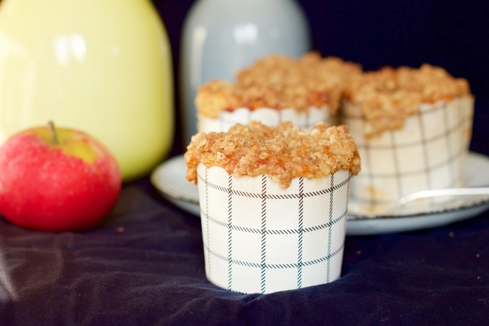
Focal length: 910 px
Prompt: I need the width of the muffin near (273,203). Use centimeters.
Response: roughly 7.6 centimeters

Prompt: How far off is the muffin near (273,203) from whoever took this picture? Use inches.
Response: Approximately 15.7 inches.

